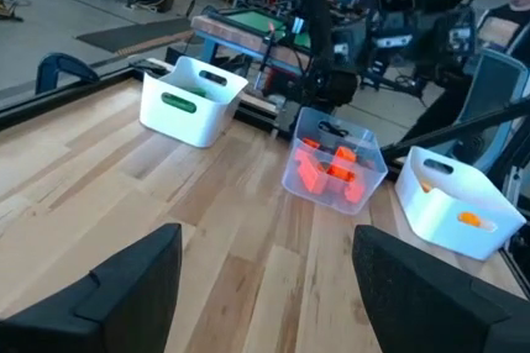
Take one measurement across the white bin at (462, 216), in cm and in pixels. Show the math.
Real size: about 18.7 cm
Opposite edges: (397, 183), (515, 230)
Size in pixels = sqrt((515 - 397)^2 + (230 - 183)^2) = 127 px
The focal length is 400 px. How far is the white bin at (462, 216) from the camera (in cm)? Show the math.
Distance from the camera = focal length * real size / size in pixels = 400 * 18.7 / 127 = 58.9 cm
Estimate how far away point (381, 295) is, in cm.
9.2
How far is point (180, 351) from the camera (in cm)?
31.1
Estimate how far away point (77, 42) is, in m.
3.512
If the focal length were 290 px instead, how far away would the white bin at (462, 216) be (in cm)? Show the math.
Distance from the camera = focal length * real size / size in pixels = 290 * 18.7 / 127 = 42.7 cm
